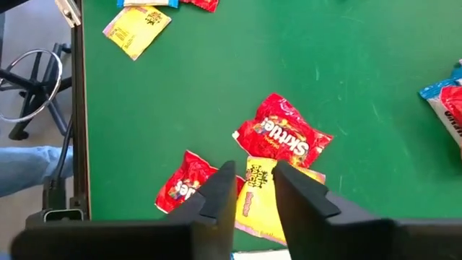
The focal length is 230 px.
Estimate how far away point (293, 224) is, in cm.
8.0
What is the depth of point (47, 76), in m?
1.456
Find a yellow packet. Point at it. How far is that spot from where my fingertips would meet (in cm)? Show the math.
Where the fingertips would meet: pixel (258, 170), depth: about 10.9 cm
Yellow packet: pixel (260, 195), depth: about 23.3 cm
Ahead = object depth - fingertip depth = 23.3 - 10.9 = 12.4 cm
Right of the fingertips: about 1.4 cm
Down from the fingertips: about 4.6 cm
Total distance = sqrt(ahead^2 + right^2 + down^2) = sqrt(12.4^2 + 1.4^2 + 4.6^2) = 13.3 cm
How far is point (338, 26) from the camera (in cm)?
27.0
